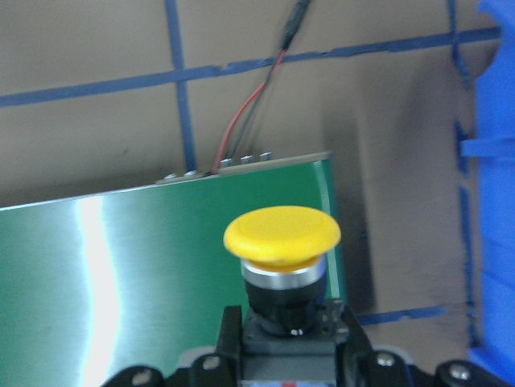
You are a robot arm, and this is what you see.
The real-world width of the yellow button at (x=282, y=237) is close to 4.2cm.
